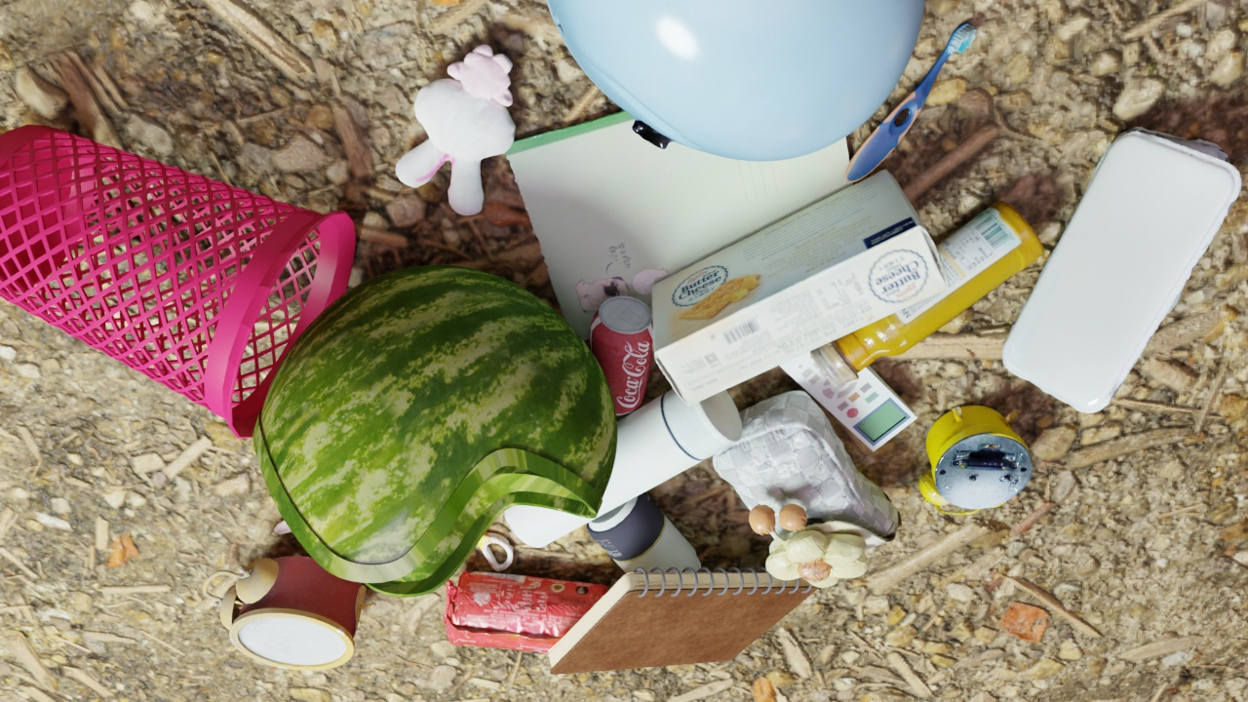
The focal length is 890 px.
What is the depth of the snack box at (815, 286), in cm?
67.2
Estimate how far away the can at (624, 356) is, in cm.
73.9
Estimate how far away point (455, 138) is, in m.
0.643
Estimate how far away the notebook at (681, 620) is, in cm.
85.2
